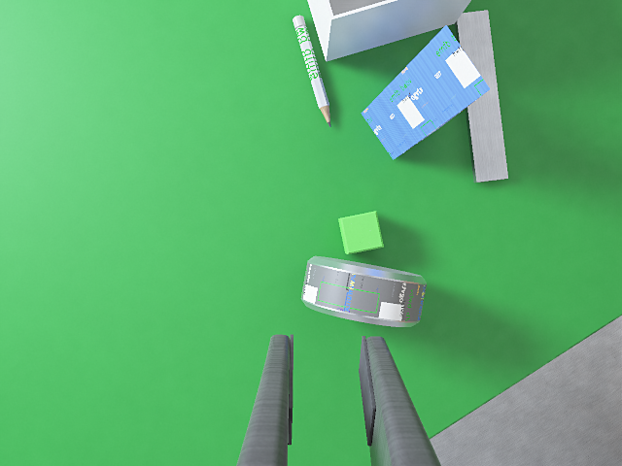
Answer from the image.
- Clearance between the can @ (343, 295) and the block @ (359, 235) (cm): 0.5
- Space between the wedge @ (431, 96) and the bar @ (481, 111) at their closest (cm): 2.2
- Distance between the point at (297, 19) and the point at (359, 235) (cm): 17.1
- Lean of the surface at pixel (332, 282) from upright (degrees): 55
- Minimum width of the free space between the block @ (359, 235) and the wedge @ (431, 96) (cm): 4.4
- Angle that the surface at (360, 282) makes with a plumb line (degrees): 80
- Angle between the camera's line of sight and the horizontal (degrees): 89
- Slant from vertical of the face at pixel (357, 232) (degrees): 90
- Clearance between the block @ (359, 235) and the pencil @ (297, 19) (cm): 7.0
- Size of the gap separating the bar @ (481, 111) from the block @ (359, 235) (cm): 8.2
